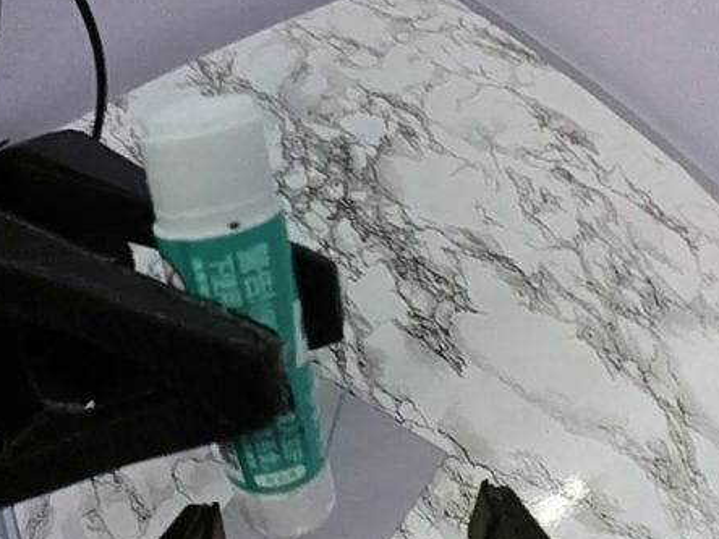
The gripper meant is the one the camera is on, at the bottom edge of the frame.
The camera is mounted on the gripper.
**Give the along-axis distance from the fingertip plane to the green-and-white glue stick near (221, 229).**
0.5 centimetres

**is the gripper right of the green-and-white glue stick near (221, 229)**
yep

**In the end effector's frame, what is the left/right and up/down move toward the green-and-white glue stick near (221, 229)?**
left: 1.5 centimetres / up: 5.8 centimetres

